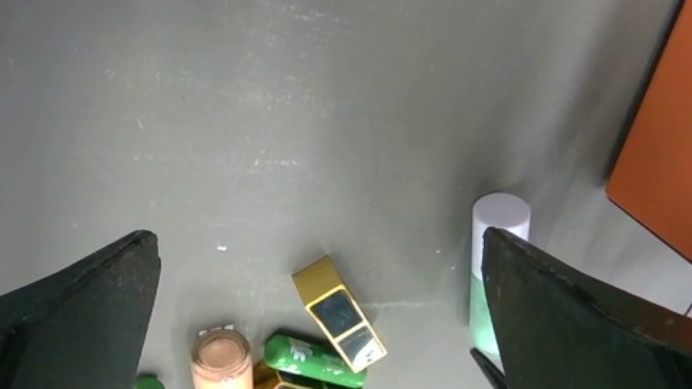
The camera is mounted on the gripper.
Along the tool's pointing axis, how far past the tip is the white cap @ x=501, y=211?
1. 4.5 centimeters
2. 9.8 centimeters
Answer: 2
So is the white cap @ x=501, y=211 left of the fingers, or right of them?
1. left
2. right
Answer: 2
